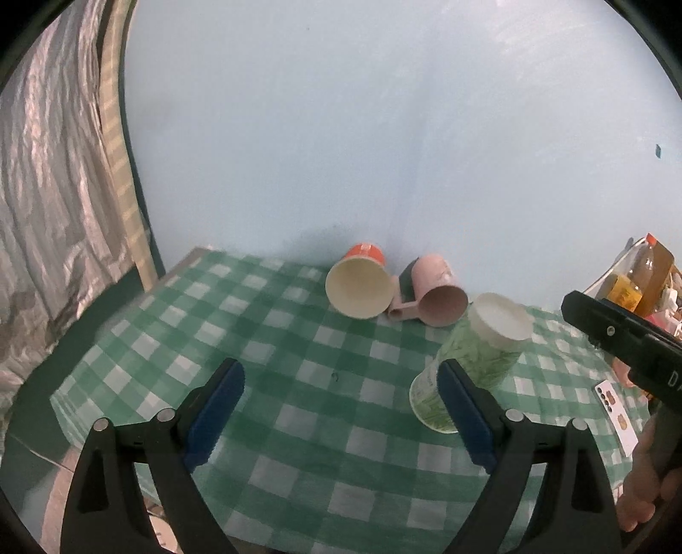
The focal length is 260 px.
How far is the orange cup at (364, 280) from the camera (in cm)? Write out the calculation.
Actual size ~ 8.6 cm
Edge pixels: (326, 292), (388, 273)
Apparent size = sqrt((388 - 326)**2 + (292 - 273)**2) = 65 px
Depth = focal length * actual size / apparent size = 260 * 8.6 / 65 = 34.4 cm
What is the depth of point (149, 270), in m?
0.433
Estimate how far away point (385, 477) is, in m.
0.190
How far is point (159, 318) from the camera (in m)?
0.303
